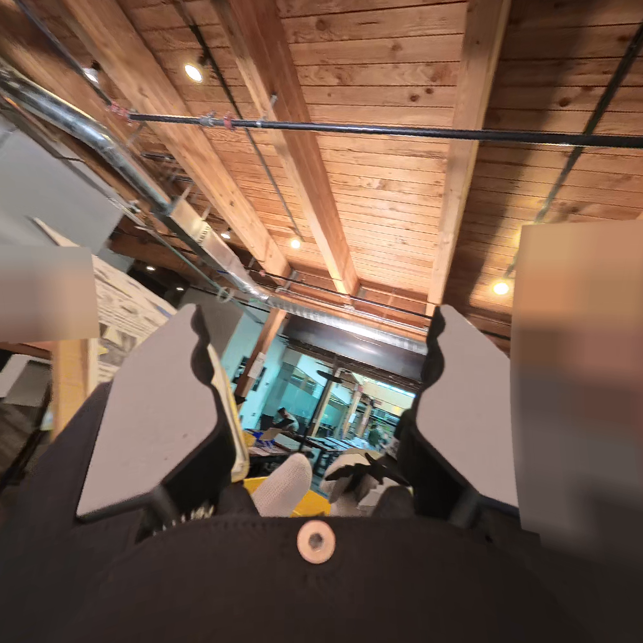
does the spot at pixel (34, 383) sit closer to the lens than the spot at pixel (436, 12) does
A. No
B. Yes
A
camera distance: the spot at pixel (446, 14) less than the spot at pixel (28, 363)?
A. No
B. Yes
B
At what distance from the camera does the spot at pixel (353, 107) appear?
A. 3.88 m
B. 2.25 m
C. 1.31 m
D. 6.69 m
B
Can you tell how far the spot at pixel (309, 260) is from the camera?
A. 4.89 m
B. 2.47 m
A
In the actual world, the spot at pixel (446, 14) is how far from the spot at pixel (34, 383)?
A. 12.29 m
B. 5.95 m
B
